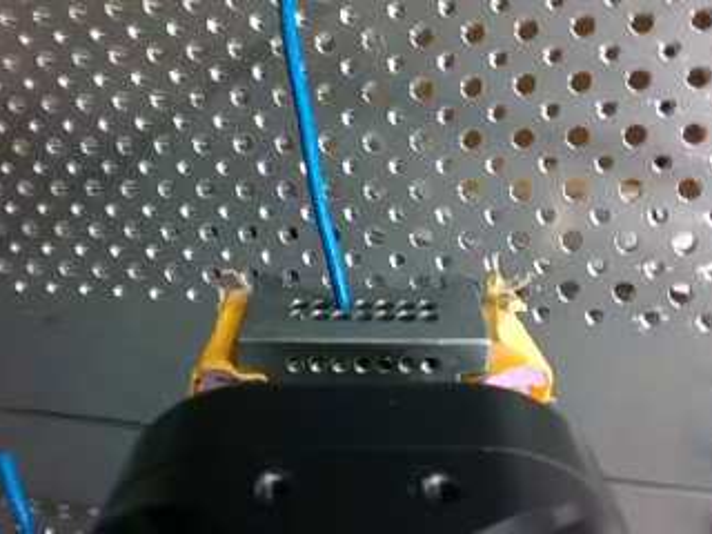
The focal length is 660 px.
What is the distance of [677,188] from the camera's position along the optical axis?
0.247 metres

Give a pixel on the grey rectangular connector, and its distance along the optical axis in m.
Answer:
(366,343), 0.110 m

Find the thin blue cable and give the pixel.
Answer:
[310, 145]

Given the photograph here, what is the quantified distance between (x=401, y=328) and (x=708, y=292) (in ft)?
0.605

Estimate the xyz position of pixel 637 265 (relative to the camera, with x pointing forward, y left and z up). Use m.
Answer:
(0.255, -0.108, 0.000)

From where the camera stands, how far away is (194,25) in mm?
291

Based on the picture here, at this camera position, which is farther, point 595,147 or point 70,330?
point 70,330

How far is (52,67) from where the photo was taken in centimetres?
31.7

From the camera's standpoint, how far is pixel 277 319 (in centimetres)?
11.7

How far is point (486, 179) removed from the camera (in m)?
0.266

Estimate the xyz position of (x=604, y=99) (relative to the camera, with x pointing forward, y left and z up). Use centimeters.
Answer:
(24.8, -9.2, 6.2)

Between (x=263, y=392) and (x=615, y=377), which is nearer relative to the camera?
(x=263, y=392)

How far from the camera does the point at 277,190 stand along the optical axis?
294 mm

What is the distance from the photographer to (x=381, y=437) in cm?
7.9

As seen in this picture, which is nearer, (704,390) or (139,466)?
(139,466)

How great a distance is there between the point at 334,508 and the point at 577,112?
8.59 inches

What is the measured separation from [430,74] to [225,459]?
0.715ft

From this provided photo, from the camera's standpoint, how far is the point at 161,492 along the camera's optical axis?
0.072 metres

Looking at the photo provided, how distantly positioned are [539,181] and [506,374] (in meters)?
0.163
